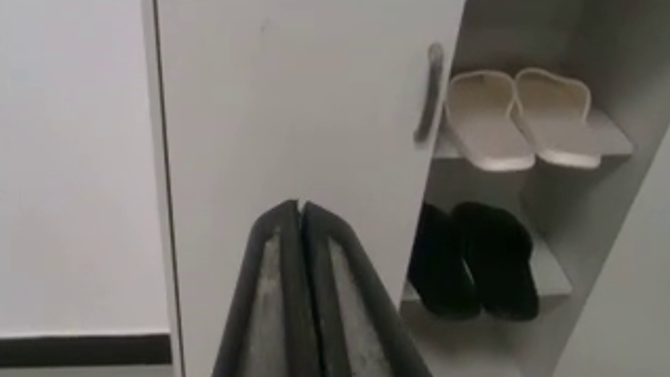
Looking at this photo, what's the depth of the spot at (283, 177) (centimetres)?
67.3
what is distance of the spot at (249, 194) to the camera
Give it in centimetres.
67.6
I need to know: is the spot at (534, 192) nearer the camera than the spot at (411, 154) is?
No
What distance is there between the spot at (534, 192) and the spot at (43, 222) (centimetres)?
74.0
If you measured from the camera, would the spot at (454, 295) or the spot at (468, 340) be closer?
spot at (454, 295)
